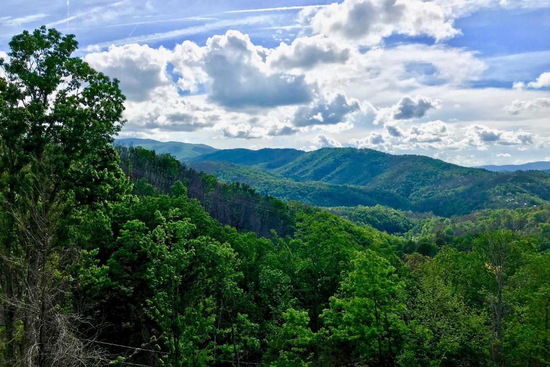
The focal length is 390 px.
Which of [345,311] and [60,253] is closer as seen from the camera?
[60,253]

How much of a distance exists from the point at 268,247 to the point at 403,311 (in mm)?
14256

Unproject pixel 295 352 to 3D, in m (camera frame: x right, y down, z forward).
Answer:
(1.26, 10.27, 23.73)

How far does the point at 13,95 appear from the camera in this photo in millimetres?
18953

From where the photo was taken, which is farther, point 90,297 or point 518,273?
point 518,273

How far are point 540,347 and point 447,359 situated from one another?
5797 millimetres

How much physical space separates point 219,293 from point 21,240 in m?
11.1

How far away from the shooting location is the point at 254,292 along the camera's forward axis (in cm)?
2889

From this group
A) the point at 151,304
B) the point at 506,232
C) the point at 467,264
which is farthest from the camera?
the point at 467,264

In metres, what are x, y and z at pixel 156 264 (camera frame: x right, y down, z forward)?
(-6.18, 4.23, 20.41)

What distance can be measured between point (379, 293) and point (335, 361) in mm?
7954

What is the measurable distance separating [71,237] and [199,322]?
8355 mm

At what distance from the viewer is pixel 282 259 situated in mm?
34875

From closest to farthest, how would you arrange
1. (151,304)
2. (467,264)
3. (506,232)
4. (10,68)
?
(10,68) → (151,304) → (506,232) → (467,264)

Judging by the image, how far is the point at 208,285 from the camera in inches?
858

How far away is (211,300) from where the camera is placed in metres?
21.6

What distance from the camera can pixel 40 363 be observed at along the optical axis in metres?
12.9

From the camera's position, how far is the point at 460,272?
3931 centimetres

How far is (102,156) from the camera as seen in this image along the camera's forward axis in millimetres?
21562

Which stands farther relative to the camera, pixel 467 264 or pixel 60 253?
pixel 467 264

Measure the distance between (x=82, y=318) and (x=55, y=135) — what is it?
29.6 feet

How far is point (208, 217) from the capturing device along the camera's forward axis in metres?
37.3

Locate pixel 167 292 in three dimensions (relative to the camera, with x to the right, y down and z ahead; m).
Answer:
(-5.72, 5.79, 20.75)
